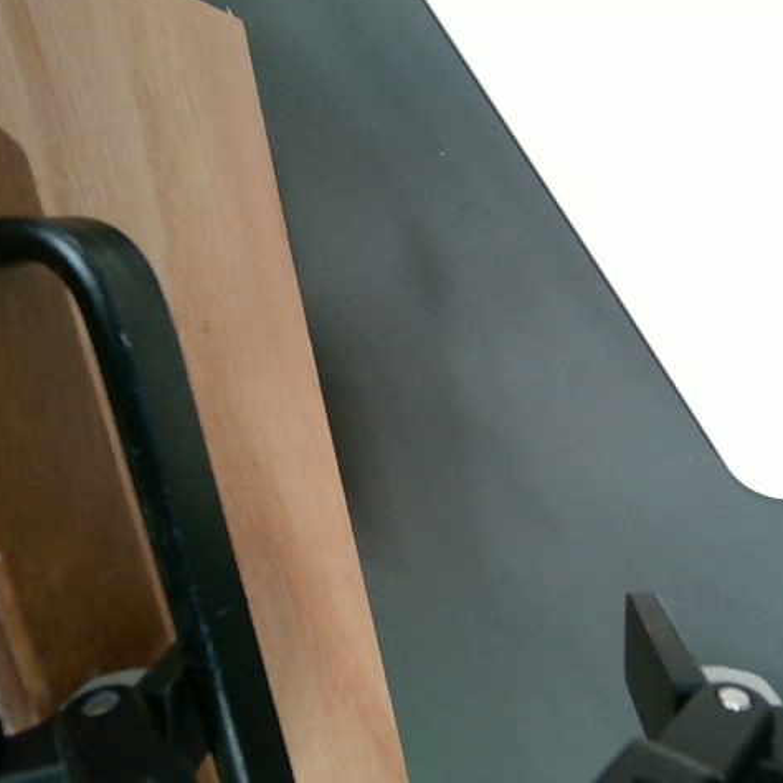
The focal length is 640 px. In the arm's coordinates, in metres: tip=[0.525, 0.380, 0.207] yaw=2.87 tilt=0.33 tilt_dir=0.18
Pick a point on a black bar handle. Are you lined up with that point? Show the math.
Black bar handle: pixel (151, 453)
Where the gripper would land: (572, 376)
Error right in the picture ~ -0.030 m
Error up in the picture ~ 0.054 m (measured parallel to the ground, though from here the point appears below the landing spot)
Picture right, in the arm's axes = (cos(yaw), sin(yaw)) = (cos(2.87), sin(2.87)) = (-0.963, 0.268)
Picture up, in the arm's axes = (-sin(yaw), cos(yaw)) = (-0.268, -0.963)
Move = error right * picture right + error up * picture up = -0.030 * (-0.963, 0.268) + 0.054 * (-0.268, -0.963) = (0.014, -0.060) m
Target = tip + move = (0.525, 0.380) + (0.014, -0.060) = (0.539, 0.320) m
Distance to move = sqrt(0.014**2 + (-0.060)**2) = 0.062 m
Lined up (within 0.02 m)? 0.062 >= 0.02, so no
